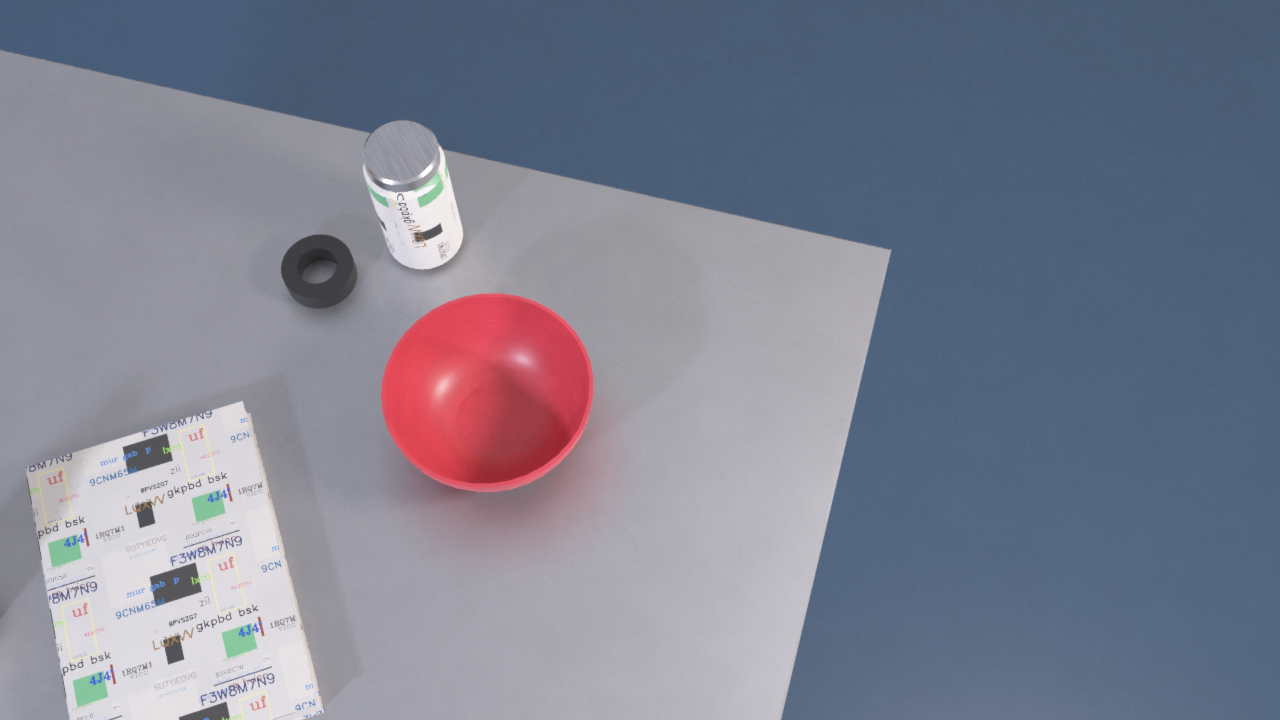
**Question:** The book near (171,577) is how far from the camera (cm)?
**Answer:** 114.6 centimetres

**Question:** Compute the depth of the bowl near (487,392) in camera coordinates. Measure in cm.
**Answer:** 122.5 centimetres

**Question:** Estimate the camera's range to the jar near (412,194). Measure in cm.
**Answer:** 117.2 centimetres

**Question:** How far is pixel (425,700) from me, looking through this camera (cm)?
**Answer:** 112.8 centimetres

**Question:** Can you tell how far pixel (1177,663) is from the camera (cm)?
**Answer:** 201.9 centimetres

